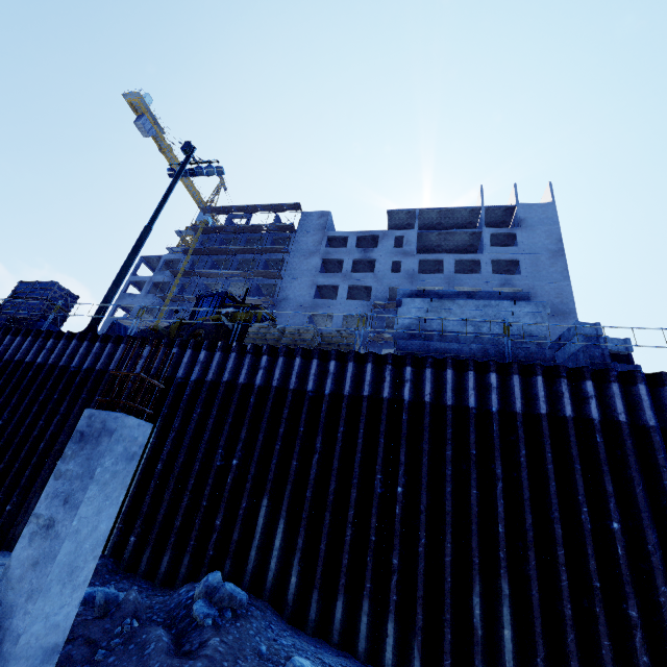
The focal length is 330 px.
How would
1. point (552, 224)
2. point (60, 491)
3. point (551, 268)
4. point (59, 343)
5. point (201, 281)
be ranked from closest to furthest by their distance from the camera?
point (60, 491) → point (59, 343) → point (551, 268) → point (552, 224) → point (201, 281)

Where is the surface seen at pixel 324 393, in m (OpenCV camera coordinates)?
(-0.23, 1.56, 8.66)

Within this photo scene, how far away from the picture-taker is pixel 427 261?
1602 inches

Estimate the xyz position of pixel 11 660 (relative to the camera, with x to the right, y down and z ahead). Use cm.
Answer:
(-312, 317, 324)

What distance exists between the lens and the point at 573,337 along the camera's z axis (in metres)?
8.80

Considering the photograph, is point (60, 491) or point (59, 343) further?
point (59, 343)

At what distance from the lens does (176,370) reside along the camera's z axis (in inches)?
395

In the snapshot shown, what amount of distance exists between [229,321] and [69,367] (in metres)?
5.46

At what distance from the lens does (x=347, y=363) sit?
8.98 metres

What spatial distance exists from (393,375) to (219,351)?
5.13 metres

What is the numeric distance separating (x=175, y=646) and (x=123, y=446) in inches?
129

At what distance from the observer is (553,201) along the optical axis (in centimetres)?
4038

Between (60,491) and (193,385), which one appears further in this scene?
(193,385)

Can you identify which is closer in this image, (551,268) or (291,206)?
(551,268)

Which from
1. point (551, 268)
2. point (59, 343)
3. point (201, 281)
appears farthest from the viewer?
point (201, 281)

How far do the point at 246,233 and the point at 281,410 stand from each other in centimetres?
4387

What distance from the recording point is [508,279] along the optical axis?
36.3m

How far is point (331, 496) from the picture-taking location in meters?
7.44

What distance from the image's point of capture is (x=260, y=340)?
36.7 feet

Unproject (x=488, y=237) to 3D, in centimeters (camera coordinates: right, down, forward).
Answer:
(1834, -1143, 3953)

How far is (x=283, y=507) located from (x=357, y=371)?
367 centimetres

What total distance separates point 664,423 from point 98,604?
1128 centimetres

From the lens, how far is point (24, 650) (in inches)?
131
